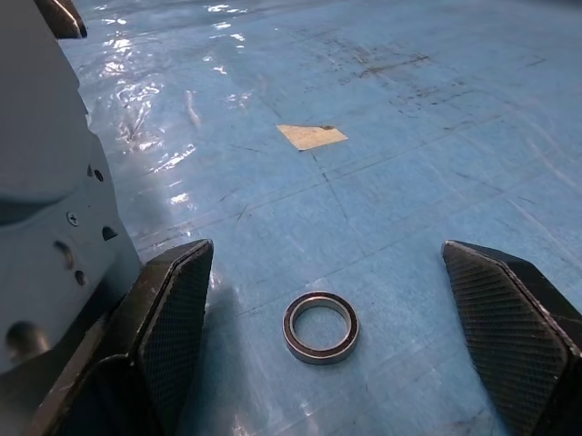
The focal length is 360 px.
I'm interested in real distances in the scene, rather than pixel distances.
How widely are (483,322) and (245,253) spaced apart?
0.071m

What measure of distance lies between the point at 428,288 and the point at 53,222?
0.096 metres

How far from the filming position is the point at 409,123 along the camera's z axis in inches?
6.78

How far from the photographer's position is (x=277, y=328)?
10.0 cm

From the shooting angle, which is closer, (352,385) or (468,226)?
(352,385)

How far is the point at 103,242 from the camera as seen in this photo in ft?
0.253

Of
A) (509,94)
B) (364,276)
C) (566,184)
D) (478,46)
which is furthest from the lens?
(478,46)

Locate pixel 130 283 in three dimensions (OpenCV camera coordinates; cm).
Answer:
(-3.6, 1.5, 8.3)

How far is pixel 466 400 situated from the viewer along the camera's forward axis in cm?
8.3

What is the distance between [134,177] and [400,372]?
130 millimetres

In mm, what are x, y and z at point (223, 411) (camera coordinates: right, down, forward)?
(-15, 46, 85)

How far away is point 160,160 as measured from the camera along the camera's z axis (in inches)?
6.50

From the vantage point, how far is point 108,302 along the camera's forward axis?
2.82 inches

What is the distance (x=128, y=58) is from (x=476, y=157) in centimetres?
25.0

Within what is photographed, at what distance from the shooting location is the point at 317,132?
6.79 inches

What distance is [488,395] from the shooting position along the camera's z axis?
0.083m

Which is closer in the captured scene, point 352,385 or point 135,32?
point 352,385

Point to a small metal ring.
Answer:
(320,326)
